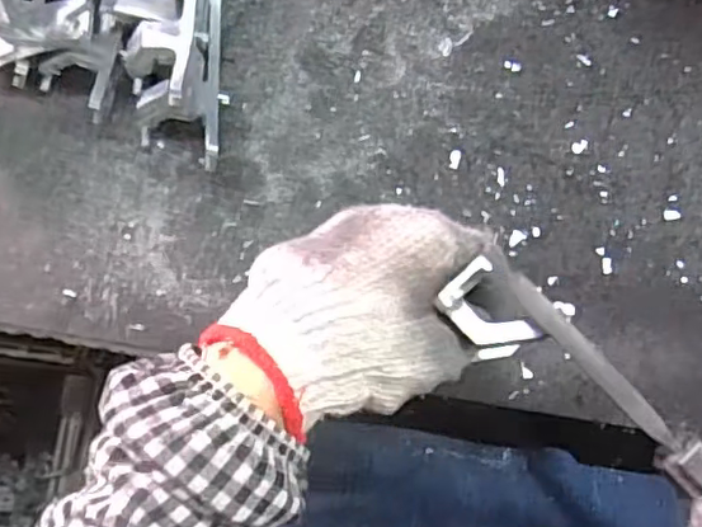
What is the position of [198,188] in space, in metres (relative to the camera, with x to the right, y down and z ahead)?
(-0.090, -0.045, 0.467)

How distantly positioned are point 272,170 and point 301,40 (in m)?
0.087

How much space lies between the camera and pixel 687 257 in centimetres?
41.8

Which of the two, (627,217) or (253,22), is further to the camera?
(253,22)

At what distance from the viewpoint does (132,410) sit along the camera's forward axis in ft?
0.930

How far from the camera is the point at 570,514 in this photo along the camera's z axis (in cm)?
45.5

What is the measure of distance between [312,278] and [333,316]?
0.070 ft

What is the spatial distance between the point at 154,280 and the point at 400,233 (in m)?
0.200

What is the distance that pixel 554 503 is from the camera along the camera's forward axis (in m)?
0.461

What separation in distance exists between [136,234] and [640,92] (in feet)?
1.039

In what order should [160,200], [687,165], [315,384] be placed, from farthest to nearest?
1. [160,200]
2. [687,165]
3. [315,384]

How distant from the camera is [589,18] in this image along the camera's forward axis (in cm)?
45.5

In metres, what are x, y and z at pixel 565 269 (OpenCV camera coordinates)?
(0.127, 0.004, 0.429)

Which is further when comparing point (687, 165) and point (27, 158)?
point (27, 158)

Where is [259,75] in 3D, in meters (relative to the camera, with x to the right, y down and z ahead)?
(-0.055, -0.116, 0.474)

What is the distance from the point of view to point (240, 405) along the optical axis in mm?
282

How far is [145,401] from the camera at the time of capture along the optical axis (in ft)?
0.943

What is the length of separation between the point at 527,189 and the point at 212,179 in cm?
19.0

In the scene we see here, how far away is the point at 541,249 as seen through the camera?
17.09 inches

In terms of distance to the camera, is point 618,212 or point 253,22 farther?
point 253,22

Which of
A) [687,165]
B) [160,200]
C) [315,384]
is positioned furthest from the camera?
[160,200]

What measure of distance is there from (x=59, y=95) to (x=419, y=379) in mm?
316

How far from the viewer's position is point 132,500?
275mm
